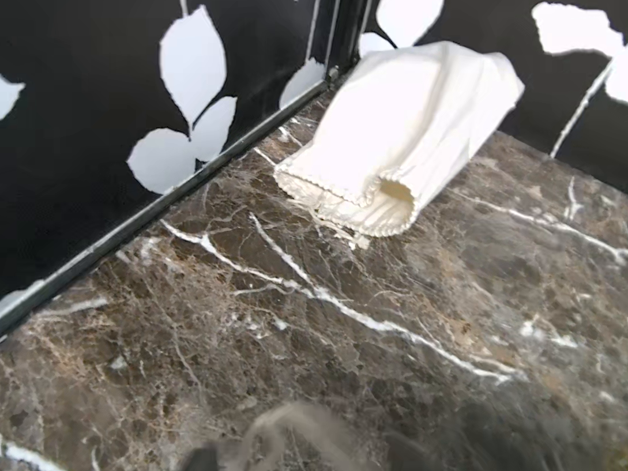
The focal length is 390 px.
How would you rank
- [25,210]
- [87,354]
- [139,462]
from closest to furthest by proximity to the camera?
[139,462], [87,354], [25,210]

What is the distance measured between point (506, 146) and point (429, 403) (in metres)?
0.318

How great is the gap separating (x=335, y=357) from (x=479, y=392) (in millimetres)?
100

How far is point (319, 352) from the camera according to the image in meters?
0.263

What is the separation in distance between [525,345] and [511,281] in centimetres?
5.5

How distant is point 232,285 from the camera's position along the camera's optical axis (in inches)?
11.13

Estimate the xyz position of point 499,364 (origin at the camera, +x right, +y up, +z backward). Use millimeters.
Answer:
(133, -87, -282)

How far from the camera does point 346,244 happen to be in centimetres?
32.6

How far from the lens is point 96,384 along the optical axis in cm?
22.5

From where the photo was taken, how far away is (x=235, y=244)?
0.307 meters

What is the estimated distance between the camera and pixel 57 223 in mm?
291

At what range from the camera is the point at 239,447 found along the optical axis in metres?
0.218

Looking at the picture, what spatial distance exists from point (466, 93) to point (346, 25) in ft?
0.833

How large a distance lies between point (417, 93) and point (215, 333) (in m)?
0.245

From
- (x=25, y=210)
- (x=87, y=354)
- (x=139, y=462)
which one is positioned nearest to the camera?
(x=139, y=462)

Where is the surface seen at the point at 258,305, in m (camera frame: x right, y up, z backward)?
(-0.041, -0.047, -0.277)

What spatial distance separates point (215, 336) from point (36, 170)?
0.530 ft

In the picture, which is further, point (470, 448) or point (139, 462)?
point (470, 448)

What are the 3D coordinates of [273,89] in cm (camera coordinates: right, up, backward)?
(-5.0, 16.4, -46.6)

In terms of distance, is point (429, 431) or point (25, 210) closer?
point (429, 431)

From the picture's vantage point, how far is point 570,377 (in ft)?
0.933

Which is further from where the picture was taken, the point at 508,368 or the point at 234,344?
the point at 508,368

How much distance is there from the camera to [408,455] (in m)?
0.233
